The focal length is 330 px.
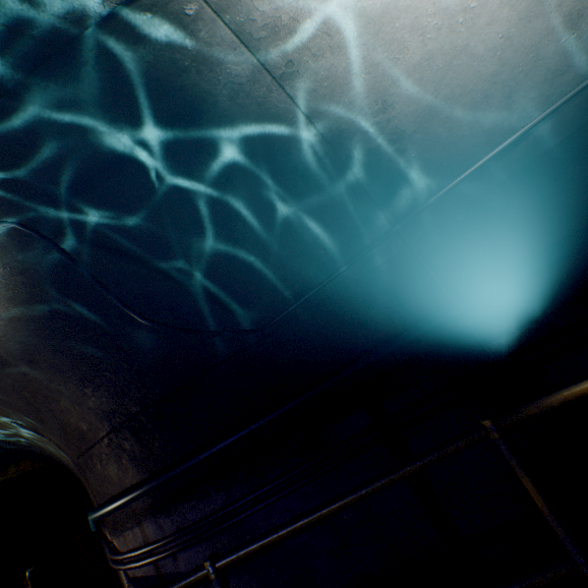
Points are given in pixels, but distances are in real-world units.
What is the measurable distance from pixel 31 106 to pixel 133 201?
0.77m

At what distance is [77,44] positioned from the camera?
1732 millimetres

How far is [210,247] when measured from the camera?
8.98 ft

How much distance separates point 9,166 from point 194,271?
4.46ft

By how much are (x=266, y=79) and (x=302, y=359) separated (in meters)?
2.16

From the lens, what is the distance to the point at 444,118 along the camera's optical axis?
2.29 metres

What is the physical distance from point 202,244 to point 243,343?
3.08 ft

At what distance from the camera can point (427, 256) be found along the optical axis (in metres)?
2.63

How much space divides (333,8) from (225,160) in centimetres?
116

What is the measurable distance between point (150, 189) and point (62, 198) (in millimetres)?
587

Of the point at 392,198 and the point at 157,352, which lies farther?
the point at 157,352

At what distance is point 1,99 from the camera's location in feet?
5.86

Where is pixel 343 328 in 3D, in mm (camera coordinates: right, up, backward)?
(425, -287, -2798)

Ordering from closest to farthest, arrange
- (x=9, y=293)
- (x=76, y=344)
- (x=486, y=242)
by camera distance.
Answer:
(x=486, y=242)
(x=9, y=293)
(x=76, y=344)

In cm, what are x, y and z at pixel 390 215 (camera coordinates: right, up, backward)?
(79, 65, -264)

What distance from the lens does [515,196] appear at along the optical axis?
2323mm

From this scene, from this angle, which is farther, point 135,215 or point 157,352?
point 157,352

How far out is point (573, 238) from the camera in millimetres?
2145

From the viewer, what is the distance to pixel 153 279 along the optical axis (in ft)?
9.14

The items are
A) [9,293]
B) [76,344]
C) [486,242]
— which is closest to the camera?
[486,242]

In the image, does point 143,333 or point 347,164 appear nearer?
point 347,164

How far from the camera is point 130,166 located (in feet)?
7.51

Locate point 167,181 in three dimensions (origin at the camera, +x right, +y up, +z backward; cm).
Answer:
(-95, 84, -242)
